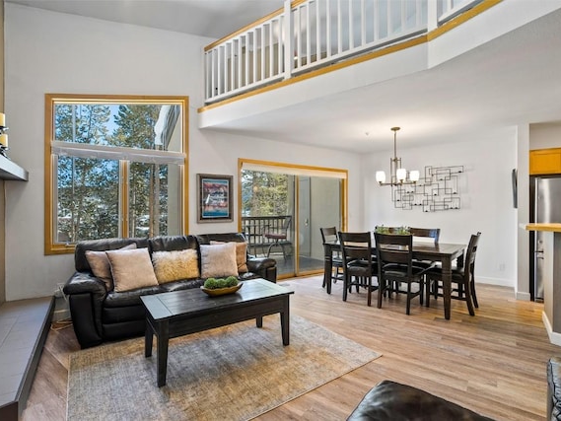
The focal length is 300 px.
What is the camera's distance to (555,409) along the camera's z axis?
1218 millimetres

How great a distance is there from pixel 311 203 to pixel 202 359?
395 cm

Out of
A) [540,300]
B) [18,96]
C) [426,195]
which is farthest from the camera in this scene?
[426,195]

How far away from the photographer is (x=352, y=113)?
12.5 feet

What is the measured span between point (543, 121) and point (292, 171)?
371cm

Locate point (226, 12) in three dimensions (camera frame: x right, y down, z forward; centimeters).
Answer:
(-75, -272, 417)

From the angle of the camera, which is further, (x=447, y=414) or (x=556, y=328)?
(x=556, y=328)

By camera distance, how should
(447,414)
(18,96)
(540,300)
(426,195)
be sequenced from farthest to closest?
1. (426,195)
2. (540,300)
3. (18,96)
4. (447,414)

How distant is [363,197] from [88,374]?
5774 mm

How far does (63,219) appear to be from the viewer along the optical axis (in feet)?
12.3

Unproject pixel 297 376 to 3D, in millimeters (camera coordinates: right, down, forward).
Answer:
(127, 1271, 2343)

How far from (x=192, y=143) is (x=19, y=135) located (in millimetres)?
1980

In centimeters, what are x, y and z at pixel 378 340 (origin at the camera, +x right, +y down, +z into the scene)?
(95, 127, 298)

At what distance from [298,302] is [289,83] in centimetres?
281

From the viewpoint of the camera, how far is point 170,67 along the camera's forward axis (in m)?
4.35

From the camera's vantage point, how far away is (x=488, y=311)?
3.81 meters

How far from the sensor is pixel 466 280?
359cm

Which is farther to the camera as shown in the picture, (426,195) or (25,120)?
(426,195)

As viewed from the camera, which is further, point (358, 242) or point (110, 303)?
point (358, 242)

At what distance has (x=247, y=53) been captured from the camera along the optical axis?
13.0 ft

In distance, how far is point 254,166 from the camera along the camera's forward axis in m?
5.14

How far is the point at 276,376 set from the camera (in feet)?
7.70

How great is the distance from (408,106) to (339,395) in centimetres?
307
